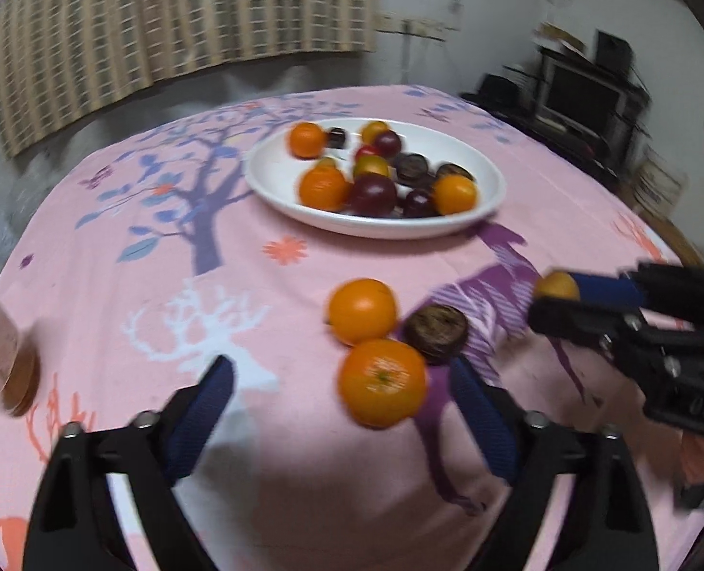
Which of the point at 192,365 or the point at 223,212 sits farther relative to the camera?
the point at 223,212

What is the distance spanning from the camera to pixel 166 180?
0.971 feet

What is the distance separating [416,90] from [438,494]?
30.08 inches

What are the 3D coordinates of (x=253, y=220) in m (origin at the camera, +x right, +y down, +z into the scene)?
(-0.084, -0.056, 0.240)

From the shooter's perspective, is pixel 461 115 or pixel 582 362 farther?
pixel 461 115

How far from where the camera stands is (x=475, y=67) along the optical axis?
41.07 inches

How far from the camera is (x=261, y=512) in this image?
10.1 centimetres

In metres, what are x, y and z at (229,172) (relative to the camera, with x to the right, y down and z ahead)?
(-0.139, -0.129, 0.301)

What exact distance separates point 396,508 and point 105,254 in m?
0.301

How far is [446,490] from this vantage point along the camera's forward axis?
0.365 feet

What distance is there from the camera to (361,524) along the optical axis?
0.331 feet

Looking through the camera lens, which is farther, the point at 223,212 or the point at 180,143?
the point at 180,143

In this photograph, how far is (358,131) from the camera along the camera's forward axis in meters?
0.352

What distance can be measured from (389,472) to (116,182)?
46.1 centimetres

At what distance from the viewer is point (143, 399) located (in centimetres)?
13.0

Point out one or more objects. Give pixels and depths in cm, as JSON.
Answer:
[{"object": "orange", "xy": [382, 381], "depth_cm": 12.2}]

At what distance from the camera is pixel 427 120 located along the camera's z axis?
0.459 metres

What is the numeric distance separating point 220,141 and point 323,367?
377 mm
